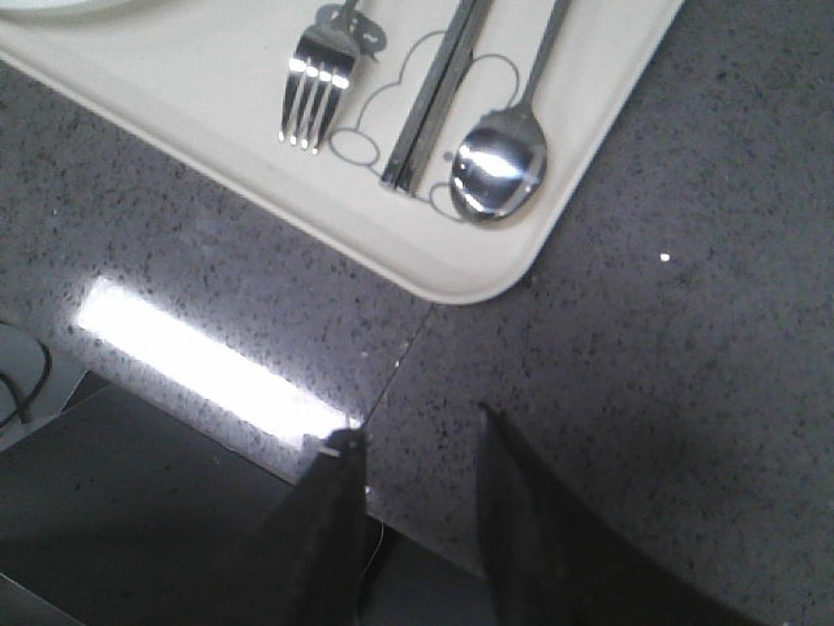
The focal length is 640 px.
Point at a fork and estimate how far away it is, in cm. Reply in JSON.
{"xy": [322, 61], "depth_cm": 26.1}
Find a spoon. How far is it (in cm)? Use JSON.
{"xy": [499, 166], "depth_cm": 25.7}
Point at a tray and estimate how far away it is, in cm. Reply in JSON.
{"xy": [186, 72], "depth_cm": 26.7}
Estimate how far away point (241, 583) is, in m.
0.07
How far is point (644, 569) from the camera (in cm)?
7.0
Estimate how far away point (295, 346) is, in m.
0.26
